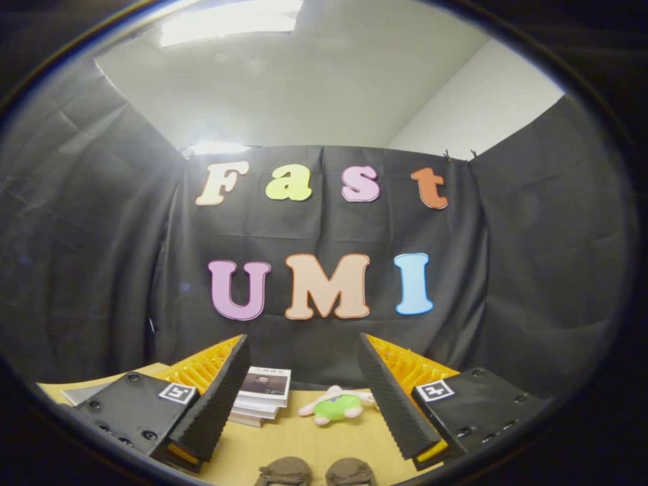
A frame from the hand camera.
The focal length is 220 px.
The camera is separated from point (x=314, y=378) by 31.4 inches.
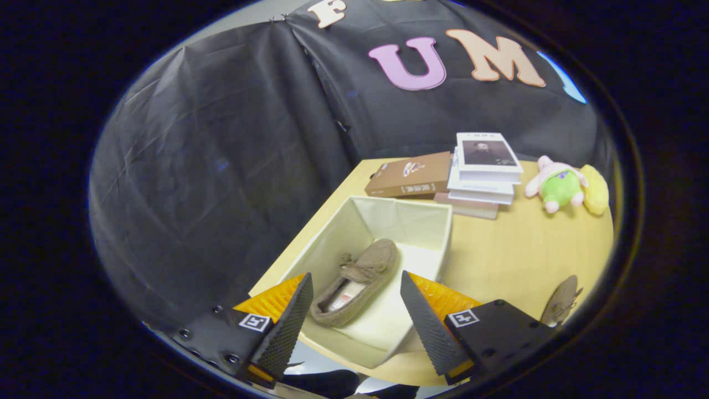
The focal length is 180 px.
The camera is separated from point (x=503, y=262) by 10.5 inches.
